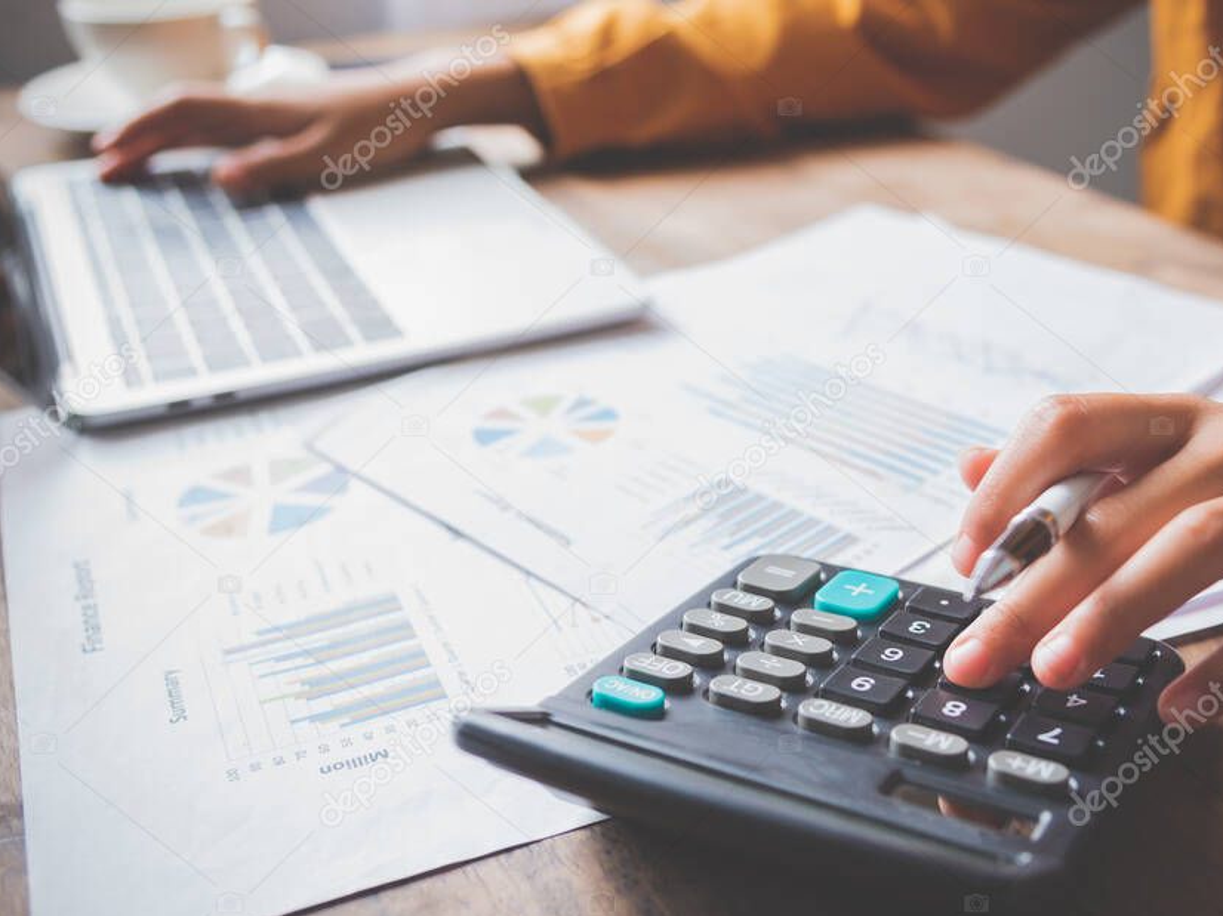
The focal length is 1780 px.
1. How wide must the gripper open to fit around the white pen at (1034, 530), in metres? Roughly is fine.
Roughly 0.01 m.
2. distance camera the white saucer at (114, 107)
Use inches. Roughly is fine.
33 in, roughly.
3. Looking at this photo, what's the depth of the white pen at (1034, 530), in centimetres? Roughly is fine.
Roughly 44 cm.
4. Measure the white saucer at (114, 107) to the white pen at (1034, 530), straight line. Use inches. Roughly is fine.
Just about 22 in.
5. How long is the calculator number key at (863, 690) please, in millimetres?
19 mm or so.
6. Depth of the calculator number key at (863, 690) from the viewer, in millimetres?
Close to 410 mm.
